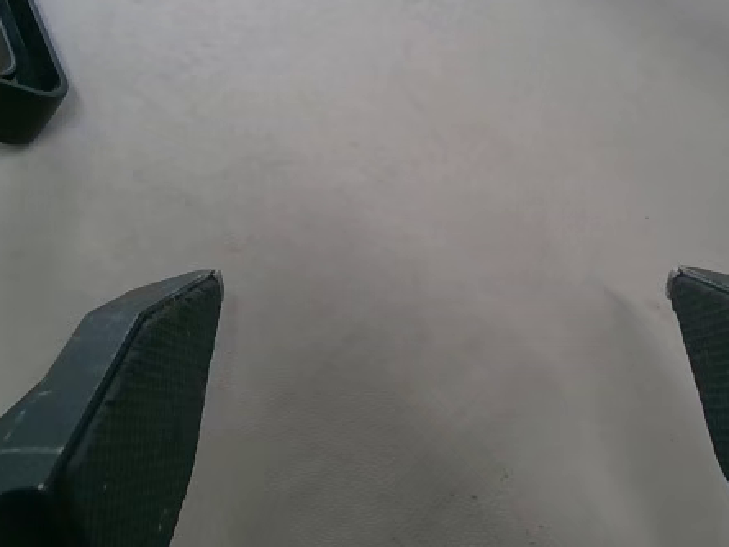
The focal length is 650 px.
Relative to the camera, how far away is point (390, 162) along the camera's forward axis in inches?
5.47

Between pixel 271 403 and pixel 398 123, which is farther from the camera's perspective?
pixel 398 123

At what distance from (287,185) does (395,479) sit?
2.48 inches

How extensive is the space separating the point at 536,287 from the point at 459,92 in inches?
2.18

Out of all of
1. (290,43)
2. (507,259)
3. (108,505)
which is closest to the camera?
(108,505)

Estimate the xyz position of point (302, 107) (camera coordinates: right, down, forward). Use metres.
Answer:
(-0.014, -0.038, 0.146)

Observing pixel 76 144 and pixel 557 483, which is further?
pixel 76 144

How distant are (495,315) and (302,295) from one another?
3.6 cm

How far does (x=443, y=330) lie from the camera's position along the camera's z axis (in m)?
0.12

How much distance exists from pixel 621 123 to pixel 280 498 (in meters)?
0.11

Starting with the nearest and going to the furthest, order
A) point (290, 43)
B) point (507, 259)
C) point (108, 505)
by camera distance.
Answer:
point (108, 505) → point (507, 259) → point (290, 43)

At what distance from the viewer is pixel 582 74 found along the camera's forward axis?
0.16m

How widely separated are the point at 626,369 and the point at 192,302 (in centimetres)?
7.5

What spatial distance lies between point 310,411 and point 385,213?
0.04m

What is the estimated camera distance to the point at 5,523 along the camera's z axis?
0.185 feet

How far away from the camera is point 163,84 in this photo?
0.15 m

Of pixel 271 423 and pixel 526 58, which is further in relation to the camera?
pixel 526 58

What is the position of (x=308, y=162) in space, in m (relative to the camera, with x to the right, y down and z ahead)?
(-0.012, -0.024, 0.137)

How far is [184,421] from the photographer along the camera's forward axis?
0.09 meters

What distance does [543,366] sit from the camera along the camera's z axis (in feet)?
0.37

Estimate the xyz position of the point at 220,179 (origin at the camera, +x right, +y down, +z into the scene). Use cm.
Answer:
(-2.9, -1.9, 13.3)

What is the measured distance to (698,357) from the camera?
0.297 feet

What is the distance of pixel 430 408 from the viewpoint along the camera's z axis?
0.11 m
